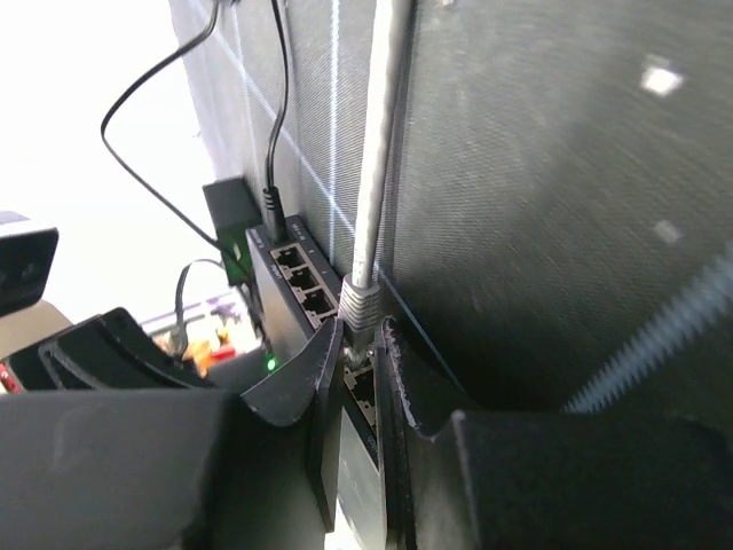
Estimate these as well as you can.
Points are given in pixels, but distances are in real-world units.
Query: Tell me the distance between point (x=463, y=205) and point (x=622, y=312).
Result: ~37 millimeters
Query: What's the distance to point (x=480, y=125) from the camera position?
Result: ~77 millimeters
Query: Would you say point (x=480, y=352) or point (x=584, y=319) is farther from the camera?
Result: point (x=480, y=352)
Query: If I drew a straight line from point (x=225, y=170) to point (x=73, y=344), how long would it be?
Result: ~229 millimeters
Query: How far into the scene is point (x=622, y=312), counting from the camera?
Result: ~64 millimeters
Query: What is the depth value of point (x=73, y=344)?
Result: ~189 millimeters
